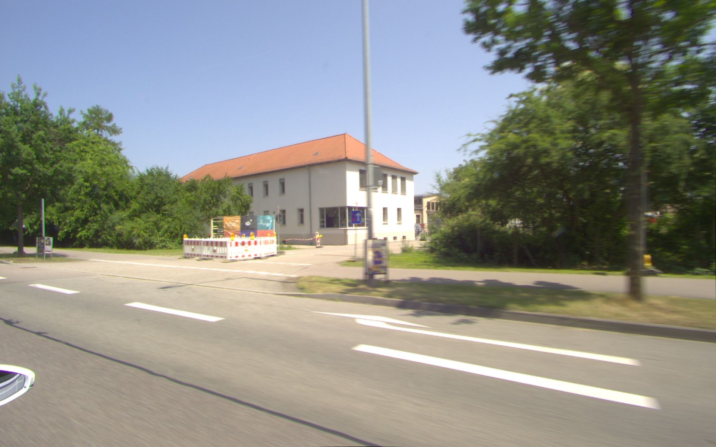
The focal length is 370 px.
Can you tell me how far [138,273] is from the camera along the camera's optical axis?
13.8 m

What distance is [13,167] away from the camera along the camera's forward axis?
19.8 metres

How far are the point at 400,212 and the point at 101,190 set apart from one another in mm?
31407

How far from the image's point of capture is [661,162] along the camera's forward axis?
11.4 metres

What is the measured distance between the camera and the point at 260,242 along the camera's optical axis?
1984 cm

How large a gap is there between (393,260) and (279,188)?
93.8ft

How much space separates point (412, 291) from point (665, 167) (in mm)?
9293

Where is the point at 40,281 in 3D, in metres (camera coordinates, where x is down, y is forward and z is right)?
(1.56, 11.54, -10.03)

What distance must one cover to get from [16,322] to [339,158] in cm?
3182

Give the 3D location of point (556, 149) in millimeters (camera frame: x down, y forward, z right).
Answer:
(-2744, 12990, 7013)

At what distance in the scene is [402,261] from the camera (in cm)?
1681

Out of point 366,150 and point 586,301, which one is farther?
point 366,150

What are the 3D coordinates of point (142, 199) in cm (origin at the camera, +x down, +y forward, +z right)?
(-260, 3152, -1858)

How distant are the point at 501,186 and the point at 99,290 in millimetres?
14749

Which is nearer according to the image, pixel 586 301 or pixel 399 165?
pixel 586 301

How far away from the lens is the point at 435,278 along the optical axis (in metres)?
11.2

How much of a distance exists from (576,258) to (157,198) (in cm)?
3160

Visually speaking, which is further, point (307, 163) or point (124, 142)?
point (124, 142)

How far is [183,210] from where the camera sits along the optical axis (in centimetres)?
3101

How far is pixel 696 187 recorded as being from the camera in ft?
39.0

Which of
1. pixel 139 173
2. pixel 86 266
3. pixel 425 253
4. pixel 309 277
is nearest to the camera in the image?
pixel 309 277

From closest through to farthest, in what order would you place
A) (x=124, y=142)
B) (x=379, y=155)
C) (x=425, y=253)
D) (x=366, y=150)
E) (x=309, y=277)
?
(x=366, y=150) < (x=309, y=277) < (x=425, y=253) < (x=379, y=155) < (x=124, y=142)

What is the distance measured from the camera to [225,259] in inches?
769
